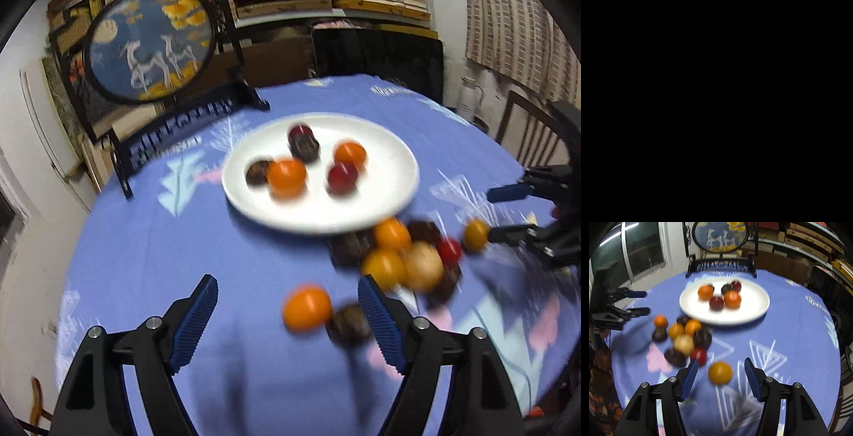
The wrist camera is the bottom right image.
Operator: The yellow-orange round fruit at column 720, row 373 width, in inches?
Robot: Looks like 1.4in.
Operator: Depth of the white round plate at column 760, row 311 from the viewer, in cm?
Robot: About 22.9cm.
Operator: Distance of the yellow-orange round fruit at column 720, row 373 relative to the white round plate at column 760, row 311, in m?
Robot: Roughly 0.174m in a straight line.
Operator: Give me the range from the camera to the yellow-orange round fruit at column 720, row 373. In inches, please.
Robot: 5.2in or so.
